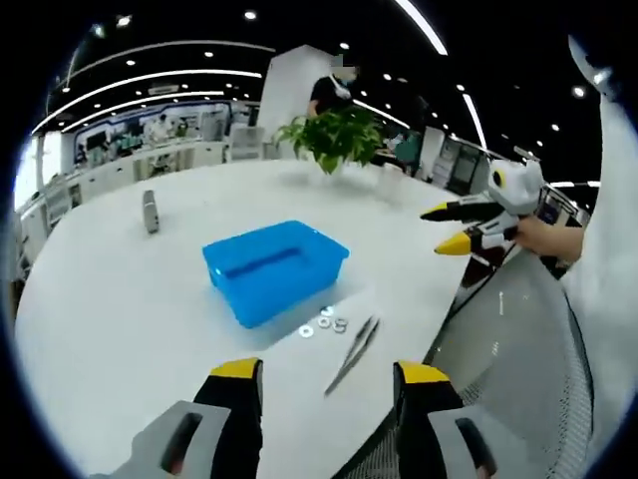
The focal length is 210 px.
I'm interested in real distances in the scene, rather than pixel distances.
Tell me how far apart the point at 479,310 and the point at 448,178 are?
5522 millimetres

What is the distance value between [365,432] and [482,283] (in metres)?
0.293

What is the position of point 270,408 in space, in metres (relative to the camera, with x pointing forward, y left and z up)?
(0.148, 0.054, -0.131)

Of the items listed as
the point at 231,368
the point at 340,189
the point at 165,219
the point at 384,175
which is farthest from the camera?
the point at 340,189

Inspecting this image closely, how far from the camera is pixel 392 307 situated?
0.944ft

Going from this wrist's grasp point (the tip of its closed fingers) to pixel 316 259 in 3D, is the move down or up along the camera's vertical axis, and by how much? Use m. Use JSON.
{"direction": "up", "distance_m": 0.060}

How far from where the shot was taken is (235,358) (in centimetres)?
18.2

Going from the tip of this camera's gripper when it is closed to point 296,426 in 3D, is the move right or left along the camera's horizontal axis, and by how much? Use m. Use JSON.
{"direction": "left", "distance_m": 0.033}

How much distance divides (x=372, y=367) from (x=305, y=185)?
2.220ft

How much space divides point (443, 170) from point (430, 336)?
5.632 metres

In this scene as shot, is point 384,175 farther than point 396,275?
Yes

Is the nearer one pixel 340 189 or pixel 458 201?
pixel 458 201

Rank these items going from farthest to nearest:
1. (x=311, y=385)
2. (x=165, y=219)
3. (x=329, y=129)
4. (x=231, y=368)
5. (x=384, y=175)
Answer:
(x=384, y=175), (x=329, y=129), (x=165, y=219), (x=311, y=385), (x=231, y=368)

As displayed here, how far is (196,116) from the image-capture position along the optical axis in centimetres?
324.6

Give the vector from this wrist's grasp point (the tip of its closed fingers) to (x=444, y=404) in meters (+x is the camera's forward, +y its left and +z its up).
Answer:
(-0.054, -0.042, 0.000)

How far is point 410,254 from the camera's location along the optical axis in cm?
42.9

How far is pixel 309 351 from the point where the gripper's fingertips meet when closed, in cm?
10.5

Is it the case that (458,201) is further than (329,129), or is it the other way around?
(329,129)

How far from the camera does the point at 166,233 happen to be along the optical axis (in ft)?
1.108

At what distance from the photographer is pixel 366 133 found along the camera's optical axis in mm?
629

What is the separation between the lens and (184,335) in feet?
0.603

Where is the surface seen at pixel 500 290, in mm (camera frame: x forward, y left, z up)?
(241, -258, -46)

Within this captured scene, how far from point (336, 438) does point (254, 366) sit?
11.6 cm

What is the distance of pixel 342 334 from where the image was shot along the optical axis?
0.772ft

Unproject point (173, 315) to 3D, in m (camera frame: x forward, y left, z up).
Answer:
(0.199, 0.193, -0.067)

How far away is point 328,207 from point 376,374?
1.556ft

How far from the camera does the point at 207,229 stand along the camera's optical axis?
37.6 centimetres
